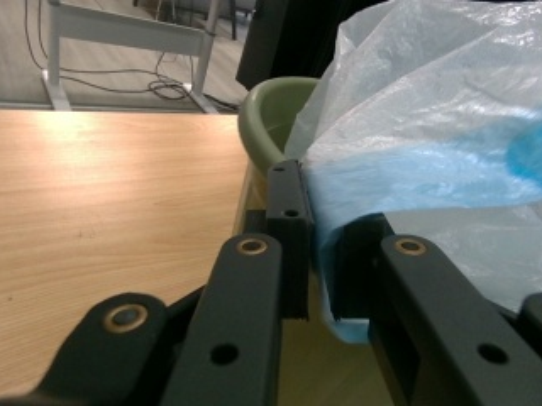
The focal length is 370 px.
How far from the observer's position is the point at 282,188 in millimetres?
97

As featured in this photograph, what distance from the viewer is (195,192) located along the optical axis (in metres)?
0.45

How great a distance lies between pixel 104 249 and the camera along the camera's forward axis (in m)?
0.34

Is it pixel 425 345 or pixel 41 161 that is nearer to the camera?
pixel 425 345

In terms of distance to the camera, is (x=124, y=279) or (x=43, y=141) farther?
(x=43, y=141)

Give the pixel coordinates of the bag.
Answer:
[471,127]

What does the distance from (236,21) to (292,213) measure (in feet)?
13.29

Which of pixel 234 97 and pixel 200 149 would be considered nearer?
pixel 200 149

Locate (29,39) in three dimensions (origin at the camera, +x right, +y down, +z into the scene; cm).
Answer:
(-134.0, -91.0, 209.1)

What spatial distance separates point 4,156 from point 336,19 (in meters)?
1.50

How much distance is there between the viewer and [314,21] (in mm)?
1745

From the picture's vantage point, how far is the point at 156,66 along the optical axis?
2.42 meters

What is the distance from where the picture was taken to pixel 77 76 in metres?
1.97

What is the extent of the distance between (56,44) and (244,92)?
1210 millimetres

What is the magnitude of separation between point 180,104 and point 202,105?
0.402 feet

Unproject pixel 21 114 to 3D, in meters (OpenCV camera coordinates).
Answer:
(-0.308, -0.110, 0.464)

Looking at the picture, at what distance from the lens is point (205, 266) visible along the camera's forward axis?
35.8 centimetres

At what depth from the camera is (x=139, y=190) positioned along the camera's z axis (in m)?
0.42
